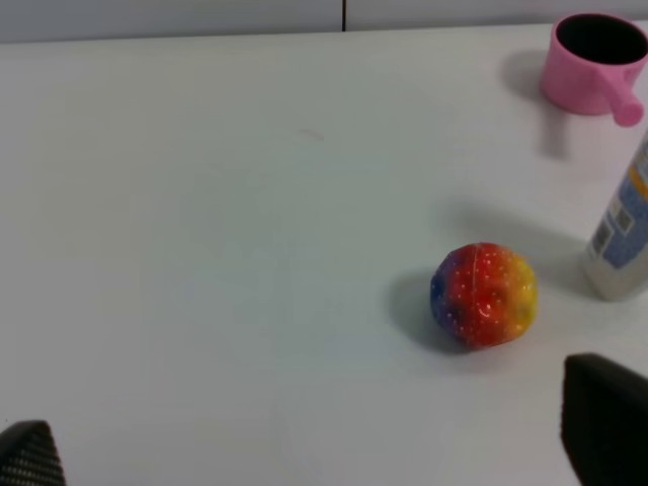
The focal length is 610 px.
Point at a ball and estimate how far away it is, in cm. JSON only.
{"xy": [485, 294], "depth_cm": 37.0}
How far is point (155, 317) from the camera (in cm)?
42.0
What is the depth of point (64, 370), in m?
0.393
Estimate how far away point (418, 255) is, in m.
0.462
